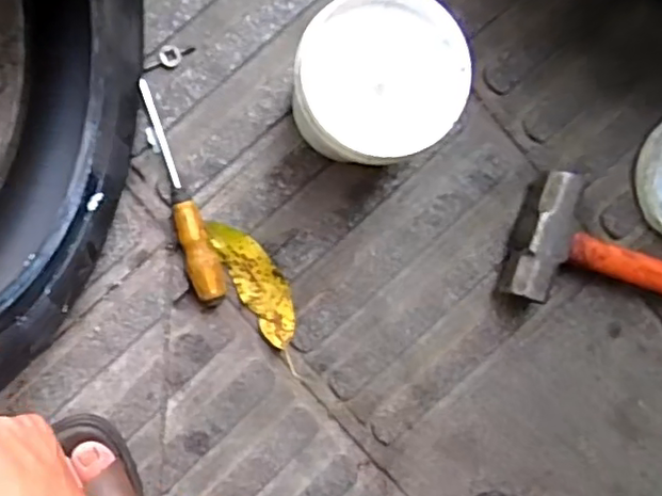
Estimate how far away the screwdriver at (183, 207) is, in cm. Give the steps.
Opposite edges: (138, 81), (224, 297)
Physical size across the view ≈ 20.6 cm
Size in the image = √((224 − 138)² + (297 − 81)²) = 232 px
Focal length ≈ 660 px
Distance = focal length × physical size ÷ size in the image = 660 × 20.6 ÷ 232 = 58.6 cm
